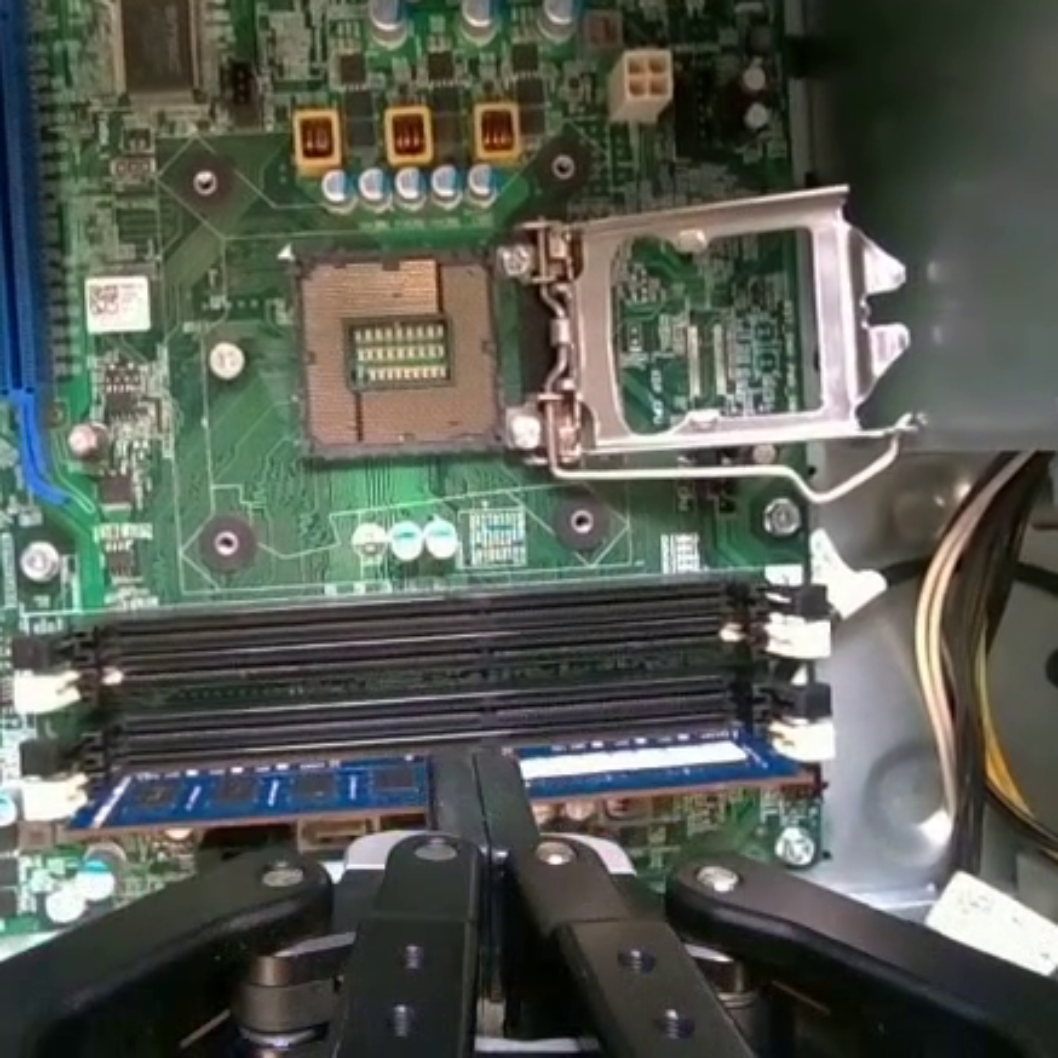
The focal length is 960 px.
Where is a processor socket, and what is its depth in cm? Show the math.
Position in the image: (400, 347)
Edge pixels: (395, 259), (404, 452)
Size in the image = sqrt((404 - 395)**2 + (452 - 259)**2) = 193 px
Actual size ~ 4.0 cm
Depth = focal length * actual size / size in the image = 960 * 4.0 / 193 = 19.9 cm
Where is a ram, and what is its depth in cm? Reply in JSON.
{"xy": [279, 790], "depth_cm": 18.4}
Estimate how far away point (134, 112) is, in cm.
19.8
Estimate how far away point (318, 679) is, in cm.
19.9
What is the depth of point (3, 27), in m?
0.187
